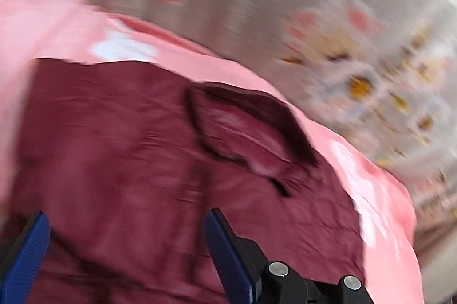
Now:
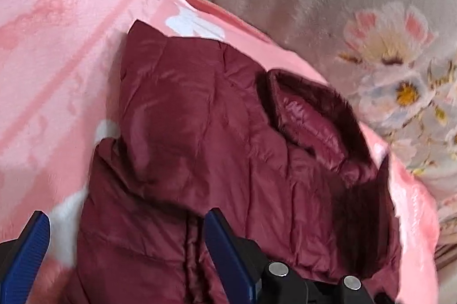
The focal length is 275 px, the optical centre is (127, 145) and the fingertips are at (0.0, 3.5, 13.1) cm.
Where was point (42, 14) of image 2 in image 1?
out of view
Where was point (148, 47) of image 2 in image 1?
[58, 82]
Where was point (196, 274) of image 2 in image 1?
[103, 289]
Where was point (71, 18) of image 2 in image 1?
out of view
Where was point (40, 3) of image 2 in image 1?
out of view
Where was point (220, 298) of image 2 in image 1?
out of view
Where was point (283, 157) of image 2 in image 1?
[210, 170]
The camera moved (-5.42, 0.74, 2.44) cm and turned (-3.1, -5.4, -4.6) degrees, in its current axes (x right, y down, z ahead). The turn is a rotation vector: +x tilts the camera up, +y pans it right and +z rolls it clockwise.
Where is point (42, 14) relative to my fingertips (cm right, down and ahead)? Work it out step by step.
Match in image 1: out of view, so can't triangulate
Depth ≈ 23.9 cm
Right of the camera ≈ -8.3 cm
Down from the camera ≈ -12.8 cm
Offset = (right, down, depth) − fingertips = (-8.3, -12.8, 23.9) − (0.0, 3.5, 13.1) = (-8.3, -16.3, 10.8) cm
Would the fingertips close on that exact spot? no
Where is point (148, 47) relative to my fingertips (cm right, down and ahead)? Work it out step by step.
Match in image 1: (58, 82)
Lens distortion: small
Without the rotation = (58, 82) rotated by (3.1, 5.4, 4.6) degrees = (90, 63)
Disparity in x = 90 − 148 = -58 px
Pixels from centre = 90 − 127 = -37 px
Depth = (focal length × move right − pixels from centre × move ahead) ÷ disparity = (275 × (-5.42) − (-37) × 2.44) ÷ (-58) = (-1490.5 − (-90.28)) ÷ (-58) = -1400.22 ÷ (-58) = 24.1 cm
Right of the camera ≈ 1.9 cm
Down from the camera ≈ -9.0 cm
Offset = (right, down, depth) − fingertips = (1.9, -9.0, 24.1) − (0.0, 3.5, 13.1) = (1.9, -12.5, 11.0) cm
Would the fingertips close on that exact spot? no
